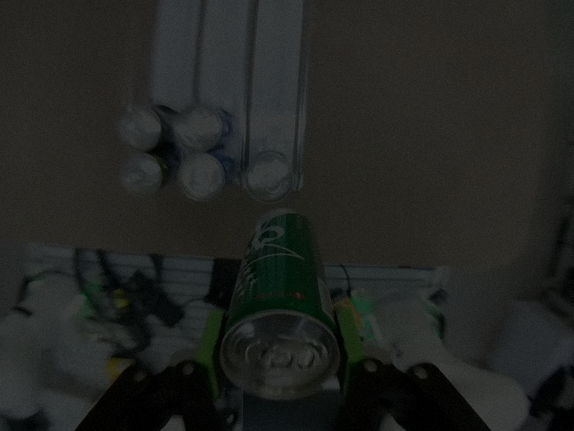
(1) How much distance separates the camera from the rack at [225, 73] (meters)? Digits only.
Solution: 0.425
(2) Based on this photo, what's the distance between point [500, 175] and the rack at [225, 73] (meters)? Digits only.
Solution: 0.493
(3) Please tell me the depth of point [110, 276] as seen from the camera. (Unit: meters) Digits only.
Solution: 0.665
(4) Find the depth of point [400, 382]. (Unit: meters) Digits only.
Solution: 0.094
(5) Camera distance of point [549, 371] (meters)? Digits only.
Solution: 1.235
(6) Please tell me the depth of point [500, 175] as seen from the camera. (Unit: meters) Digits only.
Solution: 0.496
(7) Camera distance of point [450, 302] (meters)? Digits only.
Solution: 1.600
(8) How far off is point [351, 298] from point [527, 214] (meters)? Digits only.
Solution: 0.419
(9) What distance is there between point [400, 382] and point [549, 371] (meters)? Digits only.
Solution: 1.947
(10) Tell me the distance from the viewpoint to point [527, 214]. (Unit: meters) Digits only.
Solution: 0.521
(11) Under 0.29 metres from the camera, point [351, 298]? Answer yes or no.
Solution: no
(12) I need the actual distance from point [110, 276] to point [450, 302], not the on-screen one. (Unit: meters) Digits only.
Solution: 1.623
